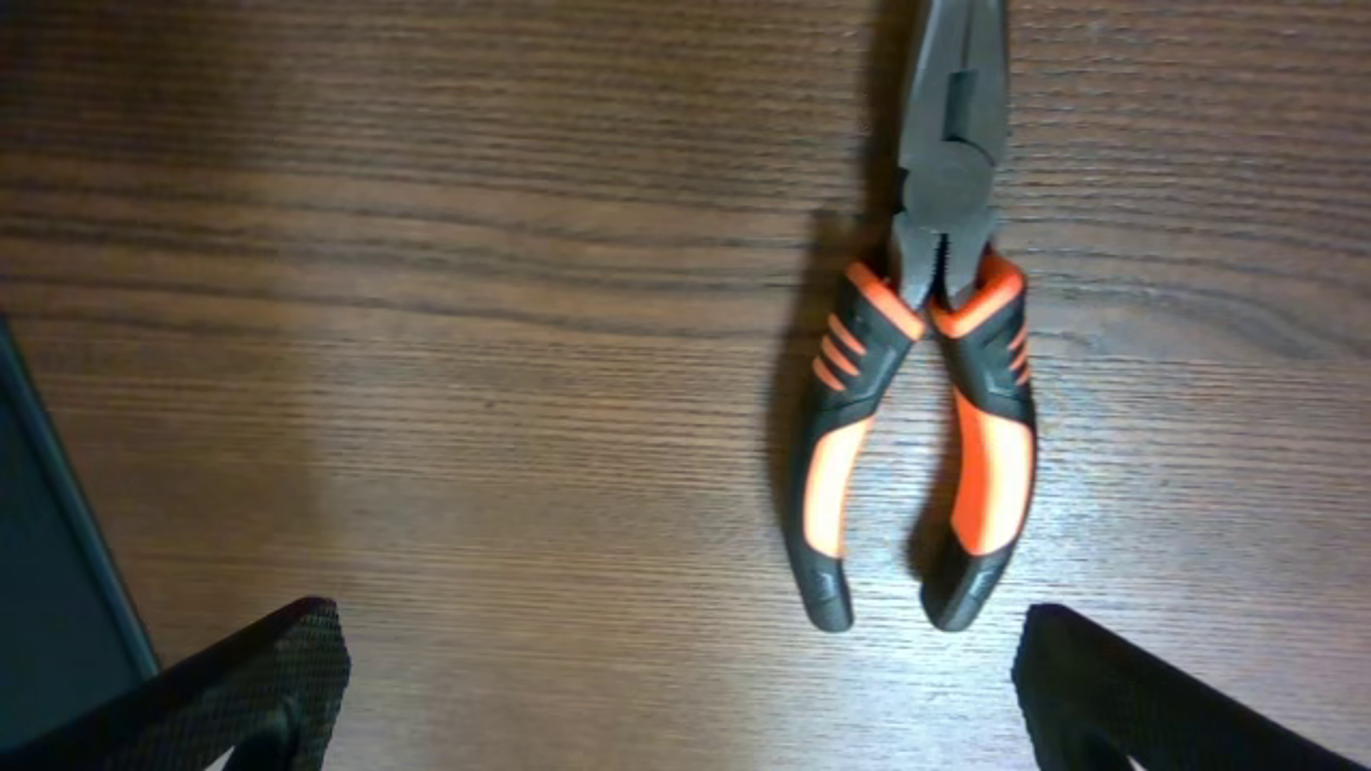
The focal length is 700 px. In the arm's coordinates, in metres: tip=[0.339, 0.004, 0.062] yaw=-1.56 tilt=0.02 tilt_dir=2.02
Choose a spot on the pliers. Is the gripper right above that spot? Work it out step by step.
Pliers: at (950, 277)
Going straight down, the gripper lands at: (686, 401)
Offset right in the picture ≈ 0.050 m
Offset up in the picture ≈ 0.035 m
Picture right, in the arm's axes = (cos(yaw), sin(yaw)) = (cos(-1.56), sin(-1.56)) = (0.011, -1.000)
Picture up, in the arm's axes = (-sin(yaw), cos(yaw)) = (1.000, 0.011)
Move = offset right · picture right + offset up · picture up = 0.050 · (0.011, -1.000) + 0.035 · (1.000, 0.011) = (0.036, -0.050) m
New position = tip + move = (0.339, 0.004) + (0.036, -0.050) = (0.375, -0.046) m
Distance to move = √(0.036² + (-0.050)²) = 0.062 m
Lined up (within 0.02 m)? 0.062 ≥ 0.02, so no
